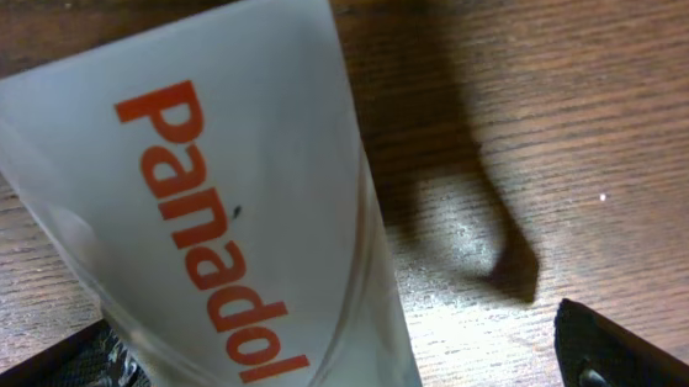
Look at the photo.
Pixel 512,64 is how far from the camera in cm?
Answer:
8.4
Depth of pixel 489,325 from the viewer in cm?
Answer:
11.0
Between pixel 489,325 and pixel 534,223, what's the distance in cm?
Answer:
3.1
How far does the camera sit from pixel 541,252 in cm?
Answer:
10.3
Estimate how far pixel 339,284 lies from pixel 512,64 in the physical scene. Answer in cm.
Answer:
5.9
